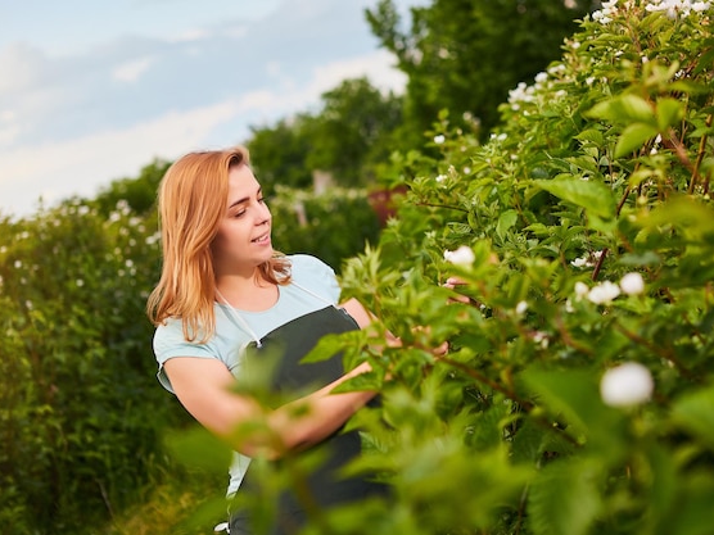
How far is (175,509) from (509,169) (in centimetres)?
353

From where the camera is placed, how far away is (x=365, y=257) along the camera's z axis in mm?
1408

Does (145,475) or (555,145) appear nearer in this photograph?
(555,145)

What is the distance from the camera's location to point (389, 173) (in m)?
3.95

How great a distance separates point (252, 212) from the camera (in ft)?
8.27

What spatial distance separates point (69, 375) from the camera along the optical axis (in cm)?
588

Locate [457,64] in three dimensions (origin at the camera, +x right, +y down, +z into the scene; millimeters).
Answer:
(1752, -3527, 14209)

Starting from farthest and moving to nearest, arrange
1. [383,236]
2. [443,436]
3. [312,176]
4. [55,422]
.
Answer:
1. [312,176]
2. [55,422]
3. [383,236]
4. [443,436]

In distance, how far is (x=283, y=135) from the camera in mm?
70080

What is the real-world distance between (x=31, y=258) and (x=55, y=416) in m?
1.45

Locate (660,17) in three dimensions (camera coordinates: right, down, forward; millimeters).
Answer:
(830, -685, 2224)

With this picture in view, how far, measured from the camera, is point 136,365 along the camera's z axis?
6.75 meters

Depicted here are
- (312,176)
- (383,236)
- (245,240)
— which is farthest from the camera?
(312,176)

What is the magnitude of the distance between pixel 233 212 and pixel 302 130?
62.0 meters

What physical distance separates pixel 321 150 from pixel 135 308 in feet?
172

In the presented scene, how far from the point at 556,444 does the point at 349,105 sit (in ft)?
196

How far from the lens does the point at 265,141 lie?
2602 inches

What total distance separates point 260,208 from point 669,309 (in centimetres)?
154

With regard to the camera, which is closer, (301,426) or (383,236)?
(301,426)

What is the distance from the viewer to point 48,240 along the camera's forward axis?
674 centimetres

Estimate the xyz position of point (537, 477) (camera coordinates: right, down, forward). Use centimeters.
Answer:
(23, 27, 104)

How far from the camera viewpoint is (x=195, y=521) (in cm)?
97

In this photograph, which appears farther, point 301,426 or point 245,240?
point 245,240
